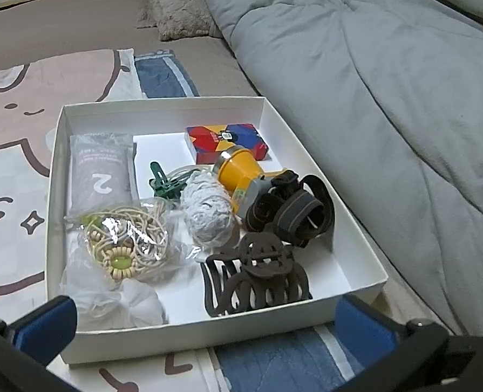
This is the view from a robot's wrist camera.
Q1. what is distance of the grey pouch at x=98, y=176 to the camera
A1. 39.8 centimeters.

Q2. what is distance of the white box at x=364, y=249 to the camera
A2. 35.0 centimeters.

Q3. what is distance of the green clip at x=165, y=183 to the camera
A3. 40.4 centimeters.

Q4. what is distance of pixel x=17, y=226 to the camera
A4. 38.5 centimeters.

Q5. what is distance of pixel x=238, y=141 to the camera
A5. 49.3 centimeters.

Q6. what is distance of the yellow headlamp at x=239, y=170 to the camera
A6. 39.9 centimeters.

